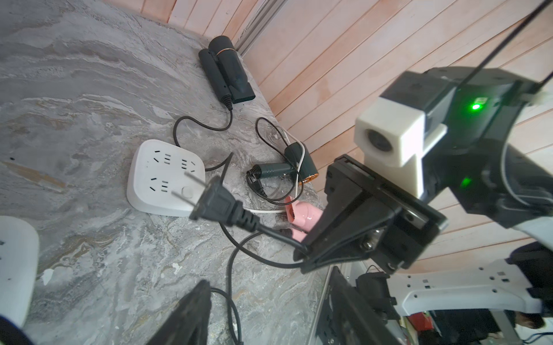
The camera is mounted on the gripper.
**Question:** If the items were numbered upward starting from the bottom of the picture, which of the white power strip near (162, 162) or the black blow dryer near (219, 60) gets the larger number?
**Answer:** The black blow dryer.

**Question:** In 'the black blow dryer is ___ the camera than the white power strip', which phrase, closer to or farther from, would make the sentence wrong?
**Answer:** Closer to.

**Question:** In OpenGL-style texture coordinates with v = 0 at the bottom of the image, which has the greater v, the black blow dryer or the white power strip?
**Answer:** The black blow dryer.

**Question:** Someone sees this photo reflected in a mirror. Which half, right or left, should they look at to find the white power strip?
**Answer:** Right.

**Question:** With equal real widths, which would appear wider in the image: the black blow dryer or the white power strip?
**Answer:** The white power strip.

**Question:** Would rotating the camera to the right push the white power strip further from the centre of view?
**Answer:** Yes.

